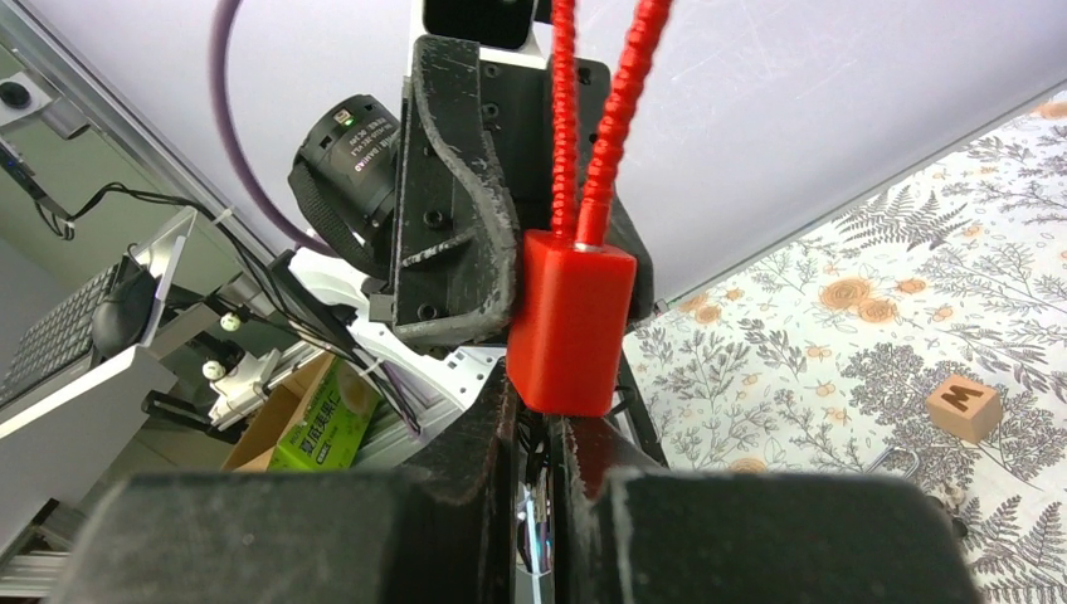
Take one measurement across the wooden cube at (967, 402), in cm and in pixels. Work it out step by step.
True size: about 3.8 cm
Edge pixels: (952, 433), (977, 383)
Size in the image = sqrt((977 - 952)^2 + (433 - 383)^2) = 56 px
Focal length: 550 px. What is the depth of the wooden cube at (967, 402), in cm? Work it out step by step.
Distance from the camera = focal length * true size / size in the image = 550 * 3.8 / 56 = 37.3 cm
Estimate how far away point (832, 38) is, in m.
0.612
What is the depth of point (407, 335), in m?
0.155
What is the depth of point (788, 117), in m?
0.654
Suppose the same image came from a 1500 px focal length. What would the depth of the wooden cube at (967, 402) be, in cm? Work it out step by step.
Distance from the camera = focal length * true size / size in the image = 1500 * 3.8 / 56 = 101.8 cm
